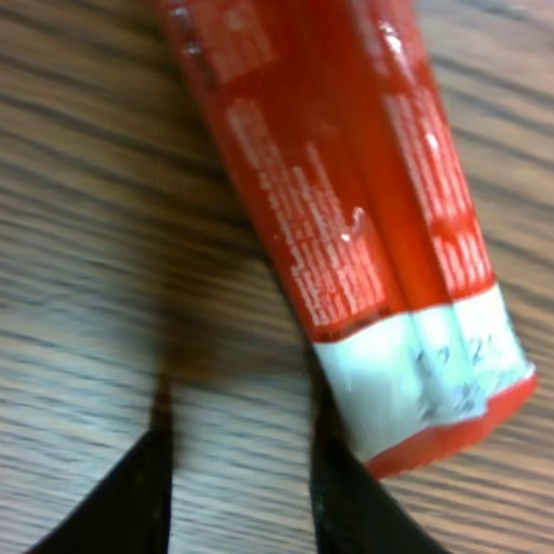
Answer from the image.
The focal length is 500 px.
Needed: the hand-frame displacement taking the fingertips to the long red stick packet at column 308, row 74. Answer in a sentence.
In the tool frame, the long red stick packet at column 308, row 74 is offset from the fingertips by 0.3 inches to the right, 2.7 inches up and 0.0 inches forward.
